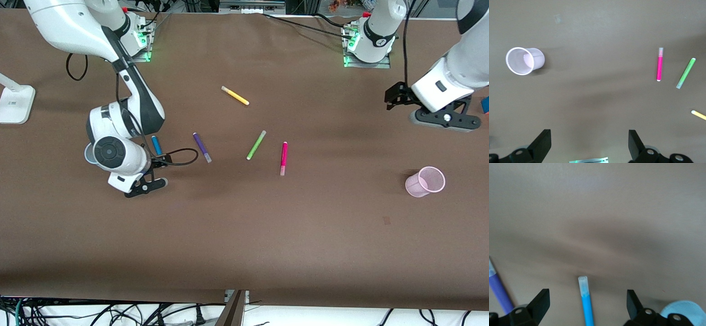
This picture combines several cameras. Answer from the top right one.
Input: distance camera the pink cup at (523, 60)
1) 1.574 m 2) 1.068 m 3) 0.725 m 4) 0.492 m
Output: 4
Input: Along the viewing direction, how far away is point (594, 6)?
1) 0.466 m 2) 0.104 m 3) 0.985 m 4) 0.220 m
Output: 1
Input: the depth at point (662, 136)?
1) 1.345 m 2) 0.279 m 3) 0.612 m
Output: 3
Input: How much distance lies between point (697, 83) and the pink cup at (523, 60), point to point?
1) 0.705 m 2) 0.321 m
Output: 1
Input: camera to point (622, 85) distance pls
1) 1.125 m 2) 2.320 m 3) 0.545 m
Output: 3
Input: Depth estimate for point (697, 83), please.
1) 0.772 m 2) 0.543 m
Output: 2
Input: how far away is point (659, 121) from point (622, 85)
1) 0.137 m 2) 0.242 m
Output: 2
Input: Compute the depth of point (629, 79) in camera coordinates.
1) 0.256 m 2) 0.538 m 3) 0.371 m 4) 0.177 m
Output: 2
